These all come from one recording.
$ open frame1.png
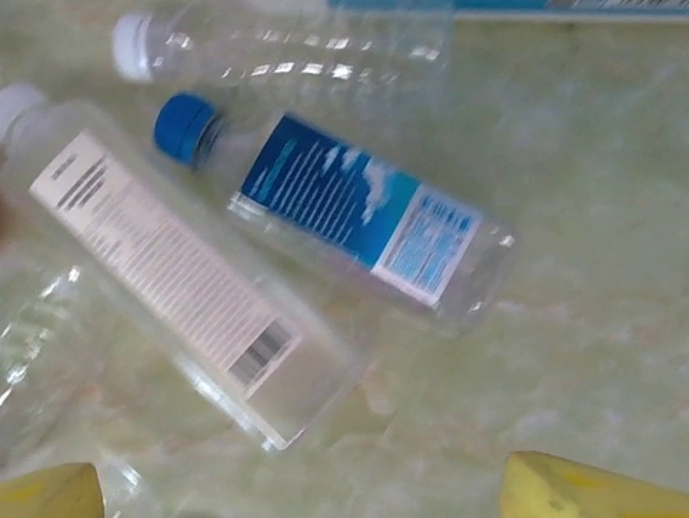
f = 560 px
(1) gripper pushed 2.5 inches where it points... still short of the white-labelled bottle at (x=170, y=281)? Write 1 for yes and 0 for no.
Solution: 1
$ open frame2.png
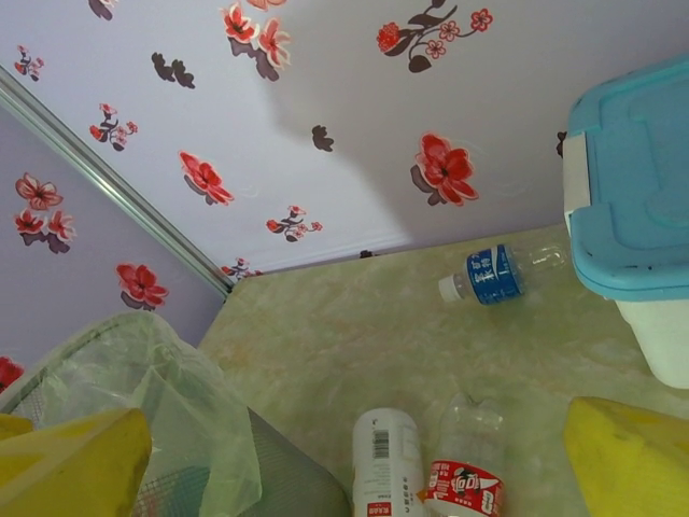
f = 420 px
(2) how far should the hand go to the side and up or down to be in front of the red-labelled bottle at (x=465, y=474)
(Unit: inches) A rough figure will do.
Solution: 4 inches right, 9 inches down
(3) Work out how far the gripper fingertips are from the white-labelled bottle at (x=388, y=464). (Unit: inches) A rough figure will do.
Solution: Roughly 13 inches
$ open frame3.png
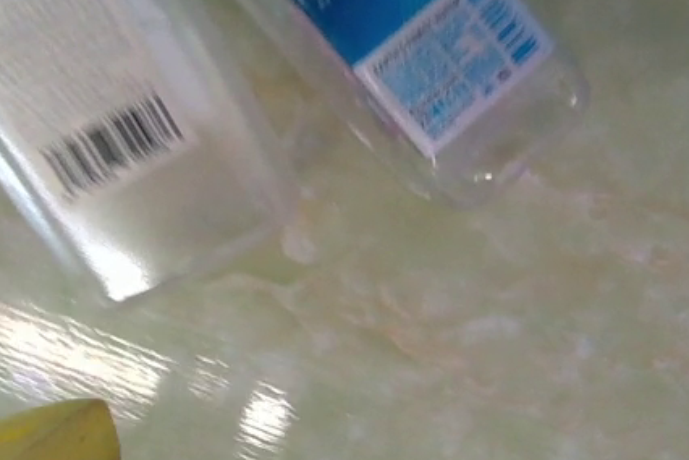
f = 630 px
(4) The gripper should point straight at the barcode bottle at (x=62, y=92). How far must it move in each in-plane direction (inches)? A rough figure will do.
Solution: 3 inches left, 1 inch up
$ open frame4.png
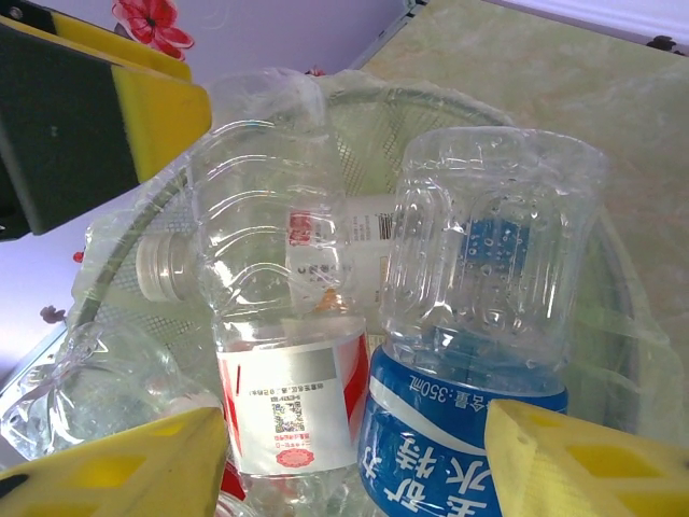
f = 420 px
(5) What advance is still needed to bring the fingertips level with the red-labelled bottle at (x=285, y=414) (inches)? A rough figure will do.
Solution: Roughly 2 inches
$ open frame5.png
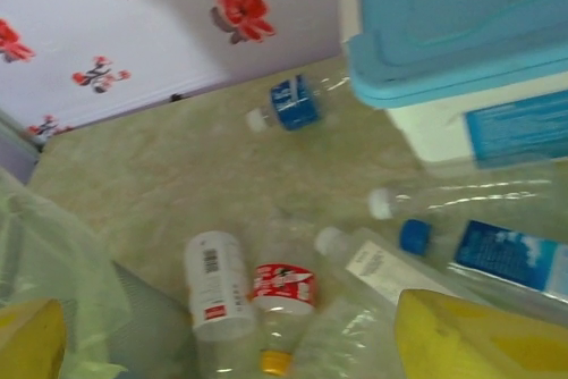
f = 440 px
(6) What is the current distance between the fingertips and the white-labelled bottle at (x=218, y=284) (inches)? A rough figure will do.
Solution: Roughly 15 inches
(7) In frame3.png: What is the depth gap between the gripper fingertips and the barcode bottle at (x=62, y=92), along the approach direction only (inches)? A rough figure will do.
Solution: Roughly 2 inches
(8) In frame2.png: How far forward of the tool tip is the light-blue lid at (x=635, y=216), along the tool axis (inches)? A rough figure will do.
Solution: Roughly 7 inches
